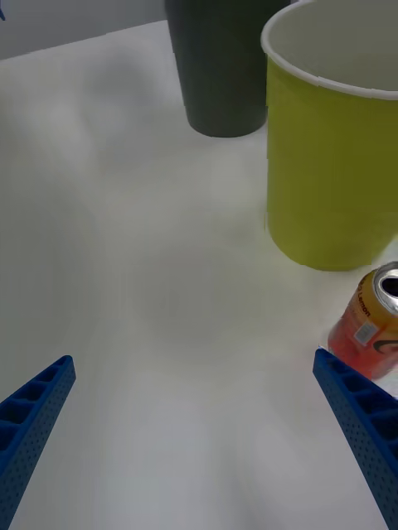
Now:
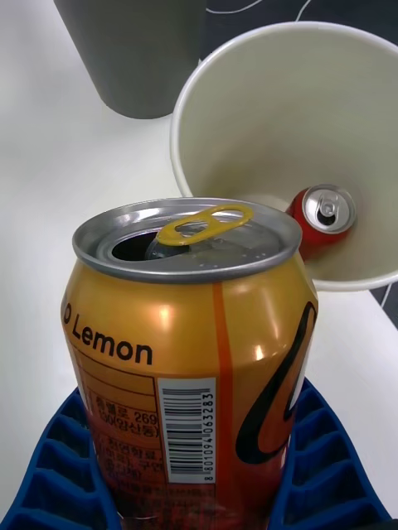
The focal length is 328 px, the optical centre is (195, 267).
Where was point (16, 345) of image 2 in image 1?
[86, 286]
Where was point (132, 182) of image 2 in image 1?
[211, 175]
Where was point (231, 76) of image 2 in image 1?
[312, 14]
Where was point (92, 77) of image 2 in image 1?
[188, 101]
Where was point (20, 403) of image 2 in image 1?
[77, 336]
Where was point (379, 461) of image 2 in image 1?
out of view
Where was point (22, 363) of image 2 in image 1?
[88, 301]
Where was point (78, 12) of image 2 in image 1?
[190, 32]
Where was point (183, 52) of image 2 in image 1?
[265, 68]
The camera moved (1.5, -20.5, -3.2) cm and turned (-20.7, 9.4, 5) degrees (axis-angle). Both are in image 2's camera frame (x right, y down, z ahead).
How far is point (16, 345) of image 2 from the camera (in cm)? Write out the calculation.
Match in image 1: (86, 286)
Lens distortion: small
Without the rotation = (86, 286) rotated by (20.7, -9.4, -5) degrees = (12, 175)
Parallax in y = 175 − 345 = -170 px
Pixels from centre = 175 − 267 = -92 px
Depth = (focal length × move down − pixels from centre × move ahead) / parallax = (328 × (-20.5) − (-92) × (-3.2)) / (-170) = (-6724 − 294.4) / (-170) = -7018.4 / (-170) = 41.3 cm
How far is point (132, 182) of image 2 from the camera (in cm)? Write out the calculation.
Match in image 1: (211, 175)
Lens distortion: small
Without the rotation = (211, 175) rotated by (20.7, -9.4, -5) degrees = (138, 25)
Parallax in y = 25 − 182 = -157 px
Pixels from centre = 25 − 267 = -242 px
Depth = (focal length × move down − pixels from centre × move ahead) / parallax = (328 × (-20.5) − (-242) × (-3.2)) / (-157) = (-6724 − 774.4) / (-157) = -7498.4 / (-157) = 47.8 cm
